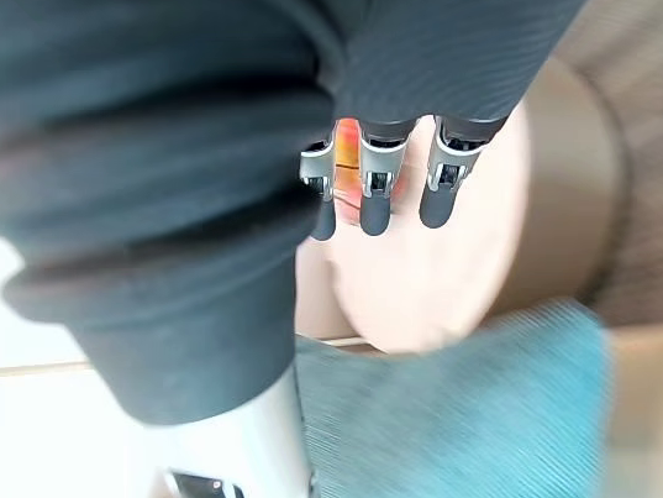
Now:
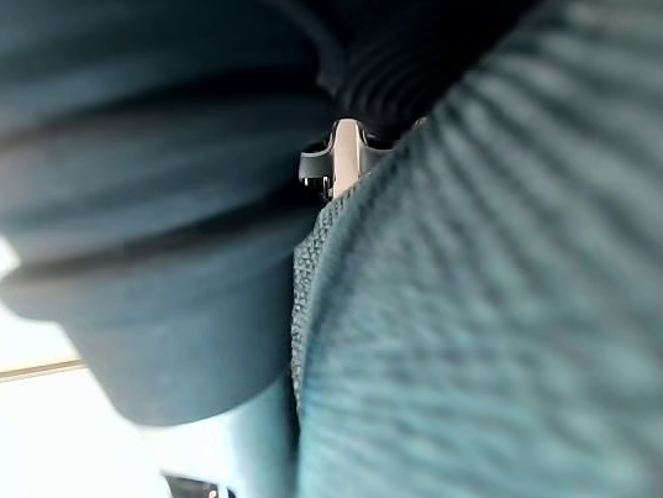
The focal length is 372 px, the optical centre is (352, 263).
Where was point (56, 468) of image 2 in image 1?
[36, 450]
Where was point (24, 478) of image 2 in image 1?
[7, 457]
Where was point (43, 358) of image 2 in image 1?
[34, 356]
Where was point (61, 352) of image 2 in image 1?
[50, 352]
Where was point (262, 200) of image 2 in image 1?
on the gripper
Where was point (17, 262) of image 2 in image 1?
on the gripper
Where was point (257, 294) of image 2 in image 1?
on the gripper
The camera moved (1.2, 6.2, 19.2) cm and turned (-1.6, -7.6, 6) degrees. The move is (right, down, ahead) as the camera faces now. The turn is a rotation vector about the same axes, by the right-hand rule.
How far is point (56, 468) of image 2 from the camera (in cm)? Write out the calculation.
Same point in image 1: (36, 450)
Lens distortion: small
With the camera's turn undone = (36, 450) rotated by (1.6, 7.6, -6) degrees = (134, 447)
Parallax in x = 134 - 56 = 78 px
Pixels from centre = 134 - 352 = -218 px
Depth = (focal length × move right - pixels from centre × move ahead) / parallax = (372 × 1.2 - (-218) × 19.2) / 78 = (446.4 - (-4185.6)) / 78 = 4632 / 78 = 59.4 cm
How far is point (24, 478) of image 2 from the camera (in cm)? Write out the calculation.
Same point in image 1: (7, 457)
Lens distortion: too large to triangulate
Depth ≈ 58.3 cm
